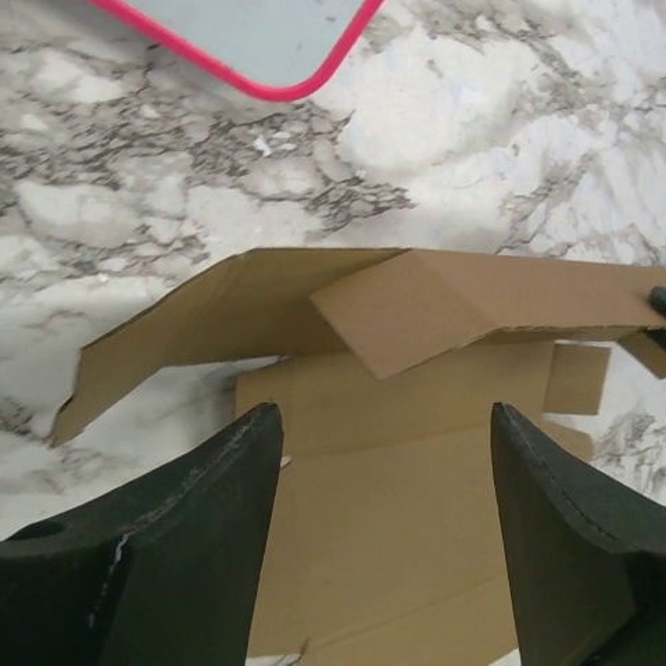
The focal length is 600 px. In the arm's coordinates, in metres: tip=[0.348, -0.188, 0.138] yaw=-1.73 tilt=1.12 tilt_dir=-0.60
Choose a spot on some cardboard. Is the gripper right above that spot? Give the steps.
Cardboard: pixel (414, 333)
Where the gripper would land: (186, 406)
Gap right in the picture ≈ 0.017 m
Gap up in the picture ≈ 0.022 m
Picture right, in the arm's axes = (cos(yaw), sin(yaw)) = (cos(-1.73), sin(-1.73)) = (-0.159, -0.987)
Picture up, in the arm's axes = (-sin(yaw), cos(yaw)) = (0.987, -0.159)
Move = gap right · picture right + gap up · picture up = 0.017 · (-0.159, -0.987) + 0.022 · (0.987, -0.159) = (0.019, -0.020) m
New position = tip + move = (0.348, -0.188) + (0.019, -0.020) = (0.367, -0.208) m
Distance to move = √(0.019² + (-0.020)²) = 0.028 m
Lined up (within 0.02 m)? 0.028 ≥ 0.02, so no
